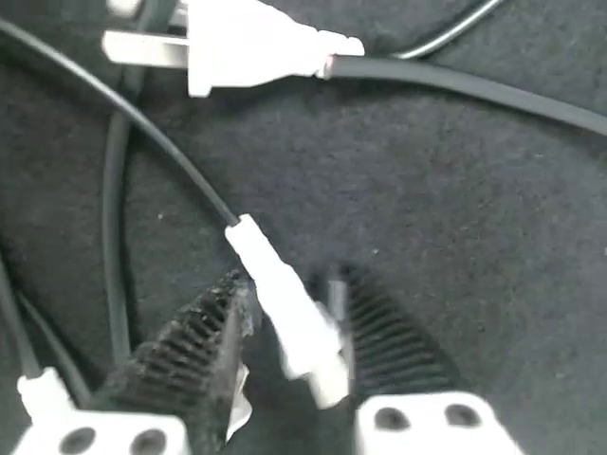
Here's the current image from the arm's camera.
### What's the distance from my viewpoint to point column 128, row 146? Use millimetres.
105 mm

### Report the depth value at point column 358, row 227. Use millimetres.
119 mm

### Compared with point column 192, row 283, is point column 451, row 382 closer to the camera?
Yes

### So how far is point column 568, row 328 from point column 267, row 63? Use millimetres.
124 mm

